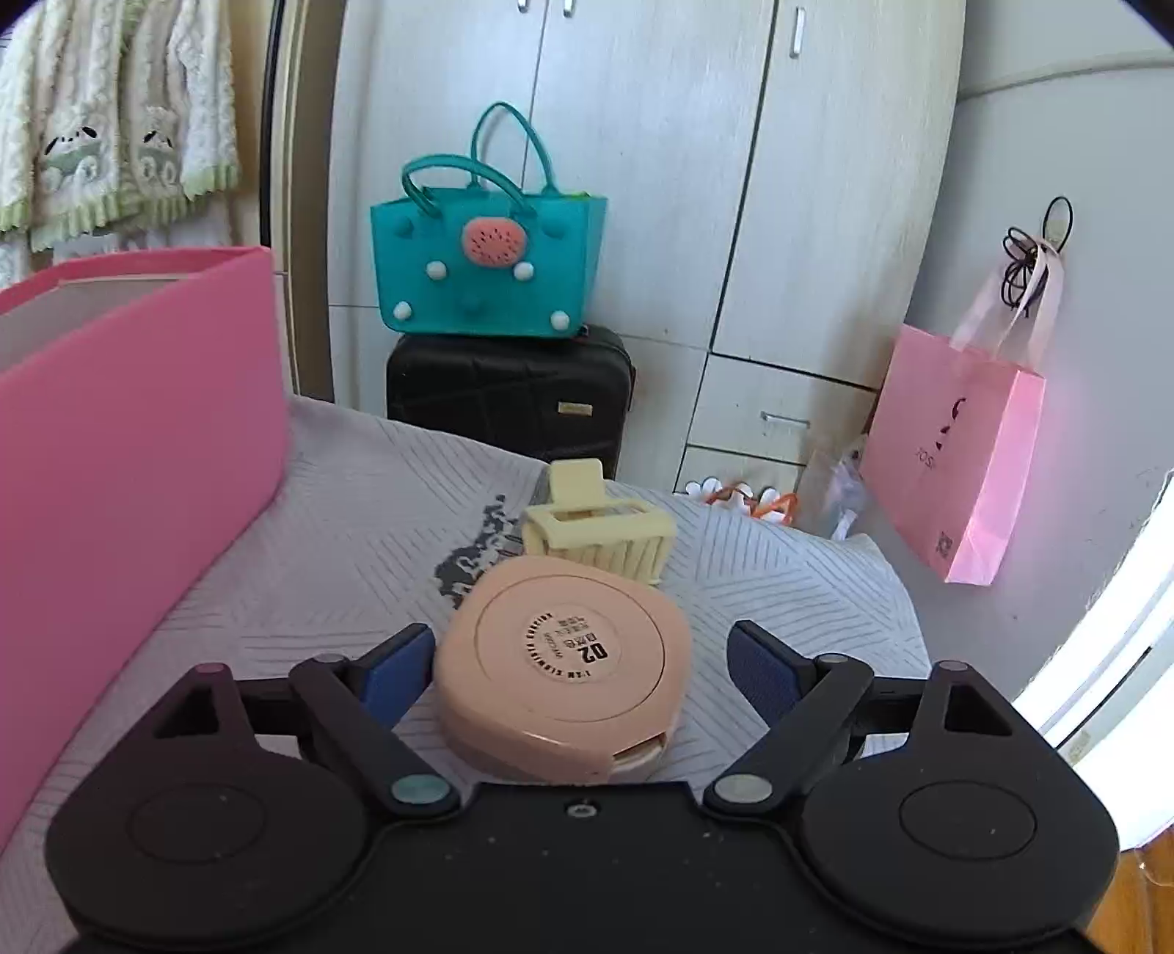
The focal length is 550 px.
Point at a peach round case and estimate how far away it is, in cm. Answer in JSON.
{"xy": [560, 677], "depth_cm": 14.8}
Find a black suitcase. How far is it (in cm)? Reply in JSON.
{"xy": [544, 398], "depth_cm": 75.2}
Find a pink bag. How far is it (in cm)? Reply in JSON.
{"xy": [947, 455], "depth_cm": 57.3}
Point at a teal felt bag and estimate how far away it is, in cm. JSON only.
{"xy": [475, 260], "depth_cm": 65.3}
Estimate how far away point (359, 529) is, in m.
0.221
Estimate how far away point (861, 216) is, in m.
0.736
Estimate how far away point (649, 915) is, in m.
0.041
